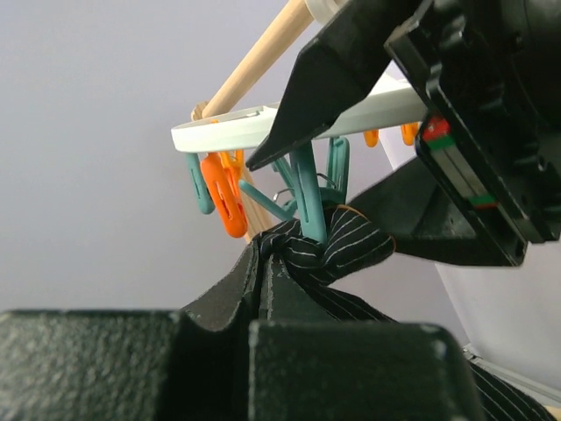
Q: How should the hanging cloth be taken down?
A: Open the clip first, then lift it away gently
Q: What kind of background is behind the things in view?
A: Plain, pale grey walls
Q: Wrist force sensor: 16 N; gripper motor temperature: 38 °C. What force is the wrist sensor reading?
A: The wrist force sensor reads 16 N.
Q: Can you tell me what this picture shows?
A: Black robot grippers are working around a dark striped cloth beneath a white hanging rack with teal and orange clips.
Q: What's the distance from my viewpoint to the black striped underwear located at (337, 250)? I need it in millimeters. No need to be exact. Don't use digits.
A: one hundred thirty-three millimetres
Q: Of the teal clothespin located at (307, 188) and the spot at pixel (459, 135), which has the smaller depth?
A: the spot at pixel (459, 135)
